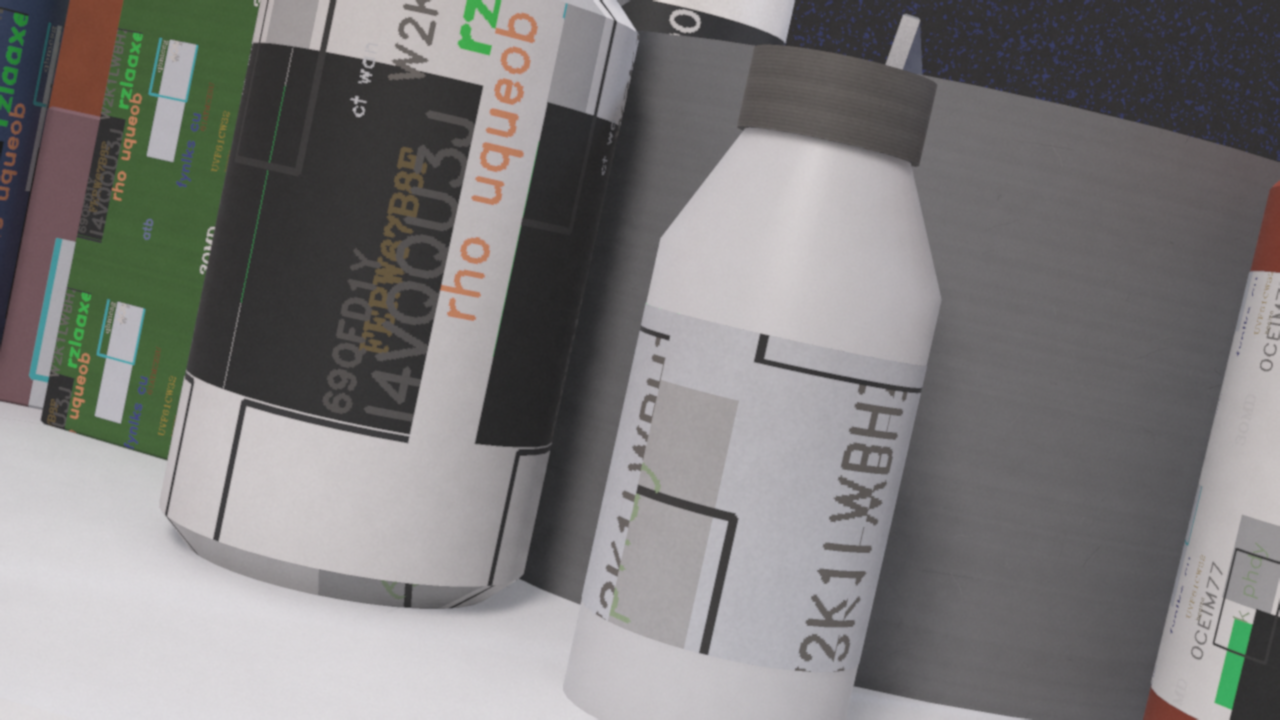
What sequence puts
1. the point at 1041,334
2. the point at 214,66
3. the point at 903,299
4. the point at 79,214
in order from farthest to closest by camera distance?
the point at 79,214, the point at 214,66, the point at 1041,334, the point at 903,299

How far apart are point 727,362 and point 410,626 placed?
0.271ft

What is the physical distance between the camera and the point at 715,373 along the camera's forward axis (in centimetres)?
27.9

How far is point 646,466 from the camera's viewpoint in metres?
0.29

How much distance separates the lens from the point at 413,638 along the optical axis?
1.027 ft

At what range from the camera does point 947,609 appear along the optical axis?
0.35m

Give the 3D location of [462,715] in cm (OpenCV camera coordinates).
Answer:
(-2.6, 5.3, 27.3)

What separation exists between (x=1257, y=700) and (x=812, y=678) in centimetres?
7.8

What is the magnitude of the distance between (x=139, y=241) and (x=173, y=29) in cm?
5.0

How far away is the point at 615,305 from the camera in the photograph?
0.37m

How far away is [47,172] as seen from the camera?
461 mm

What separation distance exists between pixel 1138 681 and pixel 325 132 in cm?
19.0

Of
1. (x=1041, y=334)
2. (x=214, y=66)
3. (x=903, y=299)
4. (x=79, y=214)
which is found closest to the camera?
(x=903, y=299)

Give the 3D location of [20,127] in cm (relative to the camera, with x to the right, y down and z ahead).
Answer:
(-15.0, -5.6, 44.8)

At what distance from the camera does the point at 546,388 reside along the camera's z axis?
343 millimetres

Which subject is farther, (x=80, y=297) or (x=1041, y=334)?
(x=80, y=297)

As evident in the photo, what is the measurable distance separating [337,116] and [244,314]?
0.04 meters

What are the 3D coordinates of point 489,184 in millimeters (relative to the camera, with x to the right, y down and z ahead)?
(-26, -31, 322)

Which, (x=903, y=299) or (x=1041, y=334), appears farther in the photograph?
(x=1041, y=334)

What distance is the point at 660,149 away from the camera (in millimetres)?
365

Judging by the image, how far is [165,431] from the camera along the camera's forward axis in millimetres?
432

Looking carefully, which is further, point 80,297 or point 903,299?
point 80,297

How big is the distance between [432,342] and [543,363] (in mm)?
25
